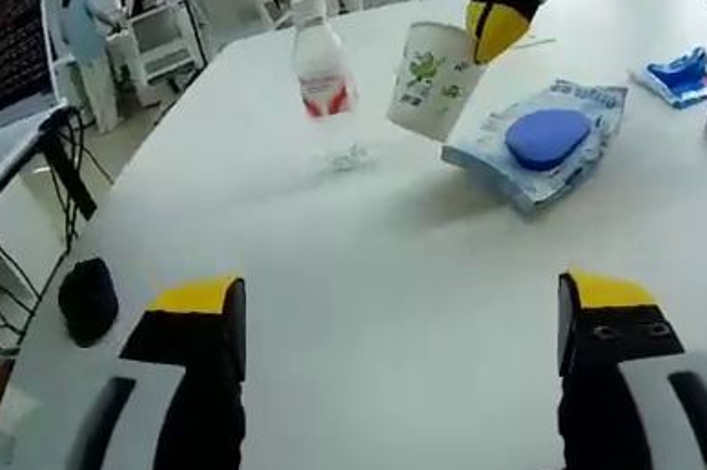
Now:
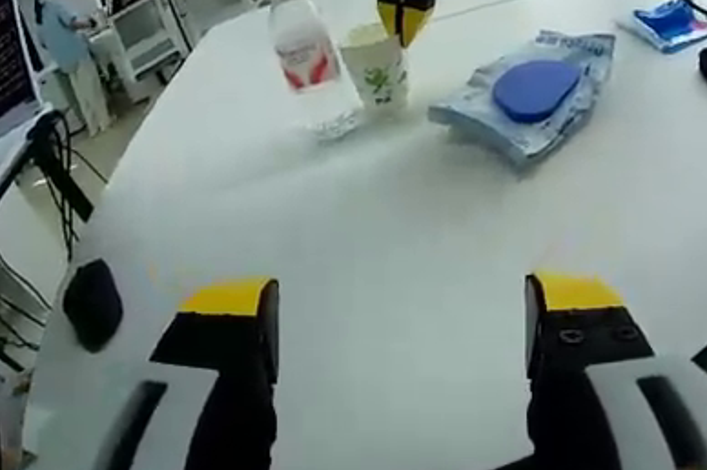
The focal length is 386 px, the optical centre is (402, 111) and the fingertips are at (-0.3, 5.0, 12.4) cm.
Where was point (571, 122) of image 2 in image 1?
[578, 173]
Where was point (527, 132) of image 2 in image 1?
[535, 179]
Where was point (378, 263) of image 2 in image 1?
[380, 294]
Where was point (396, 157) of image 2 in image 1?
[404, 194]
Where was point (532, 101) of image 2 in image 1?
[543, 148]
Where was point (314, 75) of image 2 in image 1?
[332, 105]
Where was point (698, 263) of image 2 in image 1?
[692, 314]
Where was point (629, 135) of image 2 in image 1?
[634, 188]
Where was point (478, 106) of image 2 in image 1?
[489, 150]
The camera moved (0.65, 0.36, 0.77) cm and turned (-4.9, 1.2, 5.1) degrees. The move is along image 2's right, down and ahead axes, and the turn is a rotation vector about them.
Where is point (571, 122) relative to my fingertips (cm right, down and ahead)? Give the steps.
In image 1: (578, 173)
Lens distortion: too large to triangulate
Depth by eye ~ 30.7 cm
Right of the camera ~ 14.4 cm
Down from the camera ~ 1.0 cm
Offset = (right, down, depth) - fingertips = (14.4, 1.0, 30.7) - (-0.3, 5.0, 12.4) = (14.7, -4.0, 18.3) cm
Would closing now pinch that exact spot? no
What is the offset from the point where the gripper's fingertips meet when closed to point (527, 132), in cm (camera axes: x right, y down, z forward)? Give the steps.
In image 1: (535, 179)
Lens distortion: small
Corrected for the turn = (535, 179) rotated by (4.9, -1.2, -5.1) degrees = (529, 134)
Shift in x = 529 - 527 = 2 px, too small to triangulate
Depth by eye ~ 31.4 cm
Right of the camera ~ 10.6 cm
Down from the camera ~ 1.8 cm
Offset = (right, down, depth) - fingertips = (10.6, 1.8, 31.4) - (-0.3, 5.0, 12.4) = (10.9, -3.2, 19.0) cm
Would closing now pinch that exact spot? no
